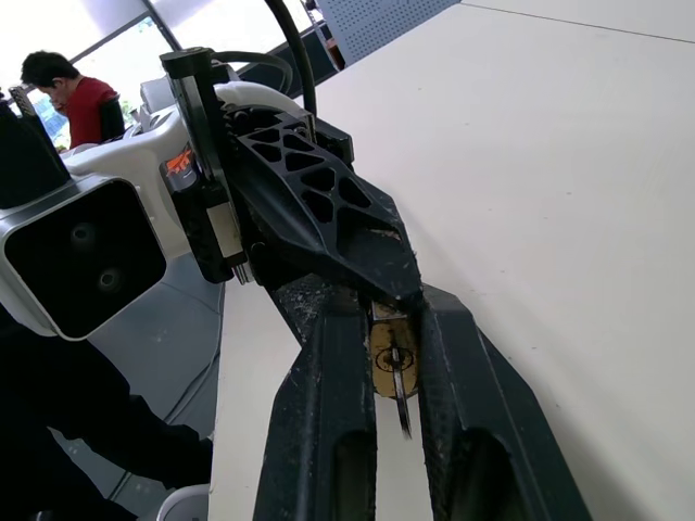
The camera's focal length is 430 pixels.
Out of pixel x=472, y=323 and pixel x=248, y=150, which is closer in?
pixel x=472, y=323
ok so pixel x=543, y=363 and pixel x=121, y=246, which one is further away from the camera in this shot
pixel x=543, y=363
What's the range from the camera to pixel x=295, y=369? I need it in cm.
6.9cm
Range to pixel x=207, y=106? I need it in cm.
11.1cm
